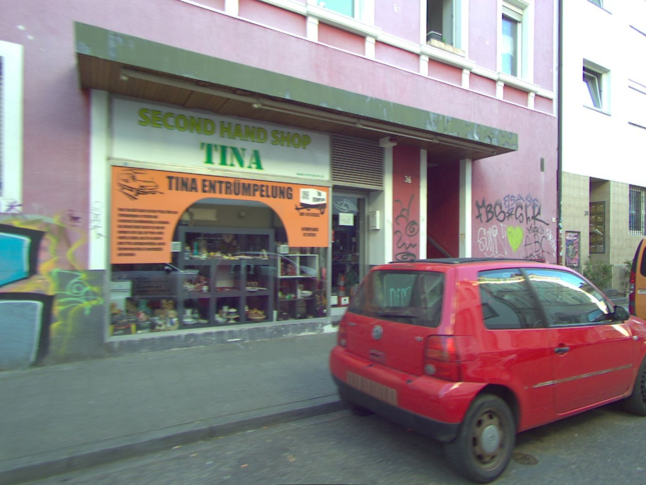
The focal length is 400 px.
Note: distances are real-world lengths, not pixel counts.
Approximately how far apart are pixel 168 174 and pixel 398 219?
159 inches

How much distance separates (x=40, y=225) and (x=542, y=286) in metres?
5.34

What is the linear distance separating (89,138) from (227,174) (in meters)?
1.73

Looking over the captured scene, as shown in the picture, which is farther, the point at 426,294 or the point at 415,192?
the point at 415,192

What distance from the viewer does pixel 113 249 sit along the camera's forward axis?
16.5 ft

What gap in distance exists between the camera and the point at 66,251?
4.73m

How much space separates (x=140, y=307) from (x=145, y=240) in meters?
0.96

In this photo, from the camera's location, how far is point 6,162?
4.44 m

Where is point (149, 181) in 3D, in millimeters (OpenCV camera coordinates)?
(-2284, -775, 5254)

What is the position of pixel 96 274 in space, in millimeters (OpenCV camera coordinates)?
(-2758, 372, 4840)

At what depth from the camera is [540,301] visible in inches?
128

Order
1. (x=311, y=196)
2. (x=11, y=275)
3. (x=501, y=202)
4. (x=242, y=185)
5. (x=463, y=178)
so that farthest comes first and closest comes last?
(x=501, y=202), (x=463, y=178), (x=311, y=196), (x=242, y=185), (x=11, y=275)

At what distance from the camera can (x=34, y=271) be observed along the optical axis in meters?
4.52

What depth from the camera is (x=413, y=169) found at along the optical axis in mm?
7506

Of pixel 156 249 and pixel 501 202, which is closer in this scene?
pixel 156 249

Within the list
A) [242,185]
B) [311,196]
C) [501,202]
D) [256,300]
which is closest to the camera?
[242,185]

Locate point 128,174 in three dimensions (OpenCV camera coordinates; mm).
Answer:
(-2468, -828, 5058)

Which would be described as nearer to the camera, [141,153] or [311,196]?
[141,153]

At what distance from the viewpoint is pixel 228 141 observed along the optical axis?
5769 mm

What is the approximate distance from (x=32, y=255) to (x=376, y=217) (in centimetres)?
509

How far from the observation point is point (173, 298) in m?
5.50

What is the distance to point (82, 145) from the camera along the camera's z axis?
4.80 meters

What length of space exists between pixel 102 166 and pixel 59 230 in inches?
35.6
